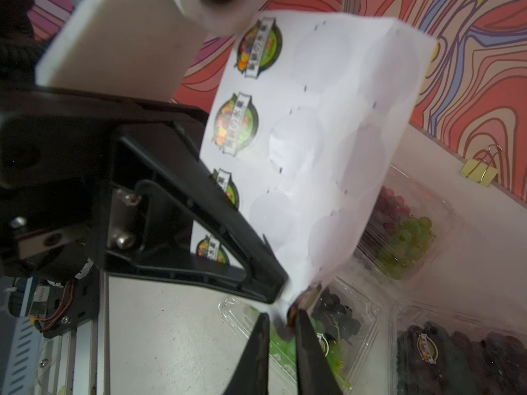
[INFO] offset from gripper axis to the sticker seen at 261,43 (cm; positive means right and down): (-1.0, -9.9)
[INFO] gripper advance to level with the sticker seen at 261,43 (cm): 3.6
